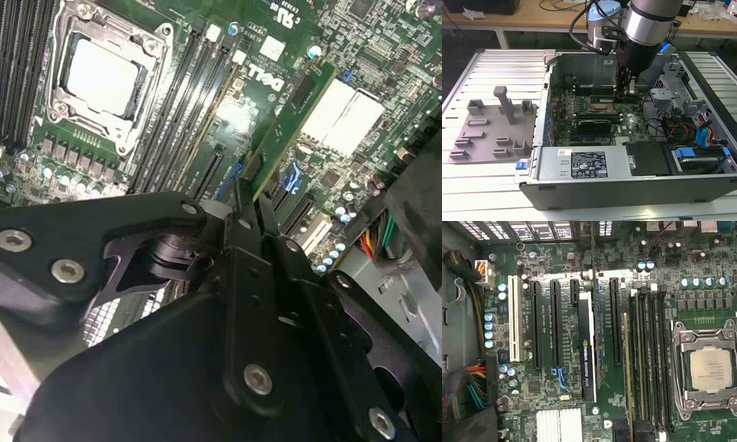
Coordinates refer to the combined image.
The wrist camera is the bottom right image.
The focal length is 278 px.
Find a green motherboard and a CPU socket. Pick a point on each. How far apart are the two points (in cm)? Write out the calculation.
Green motherboard: pixel (600, 427), depth ≈ 28.4 cm
CPU socket: pixel (710, 371), depth ≈ 28.6 cm
Difference across the image ≈ 12.7 cm
Depth difference = 28.6 - 28.4 = 0.2 cm
Straight-line distance = sqrt(difference across the image^2 + depth difference^2) = sqrt(12.7^2 + 0.2^2) = 12.7 cm
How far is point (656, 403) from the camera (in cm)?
28.6
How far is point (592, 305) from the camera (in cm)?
22.5
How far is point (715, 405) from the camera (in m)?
0.286
